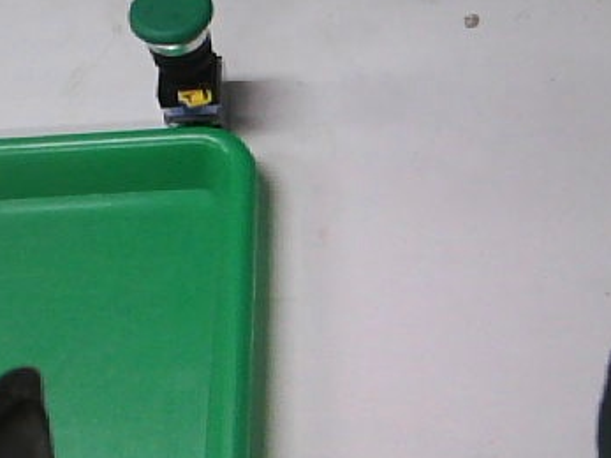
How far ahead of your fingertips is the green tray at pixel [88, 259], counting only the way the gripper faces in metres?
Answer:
0.271
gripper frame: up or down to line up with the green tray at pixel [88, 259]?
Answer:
down
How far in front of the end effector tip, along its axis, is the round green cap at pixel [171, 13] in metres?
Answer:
0.289
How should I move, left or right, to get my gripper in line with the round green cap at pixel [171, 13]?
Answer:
left
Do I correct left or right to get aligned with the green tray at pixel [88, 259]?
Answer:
left
